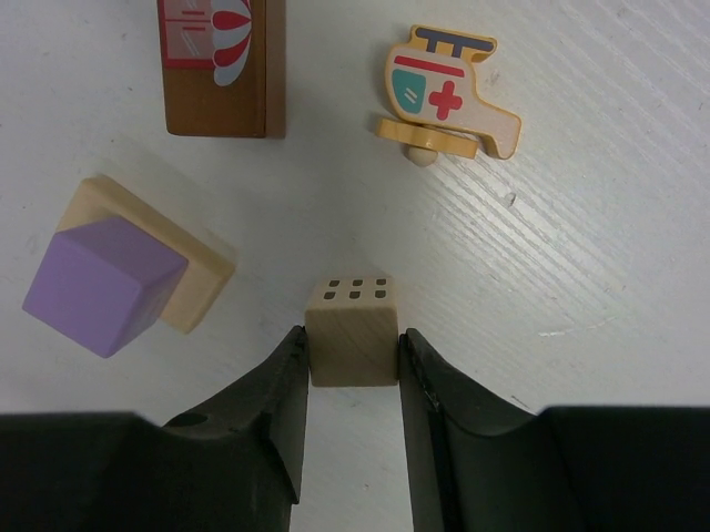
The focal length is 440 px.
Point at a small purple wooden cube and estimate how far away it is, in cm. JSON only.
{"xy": [107, 277], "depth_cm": 12.4}
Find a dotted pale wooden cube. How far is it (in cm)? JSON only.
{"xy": [351, 313], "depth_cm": 13.8}
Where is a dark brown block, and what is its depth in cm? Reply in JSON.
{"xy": [223, 47], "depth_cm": 11.8}
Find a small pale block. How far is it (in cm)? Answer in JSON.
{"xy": [102, 198], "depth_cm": 15.0}
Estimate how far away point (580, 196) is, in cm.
15.1
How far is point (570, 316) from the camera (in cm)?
16.3
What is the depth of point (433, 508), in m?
0.081
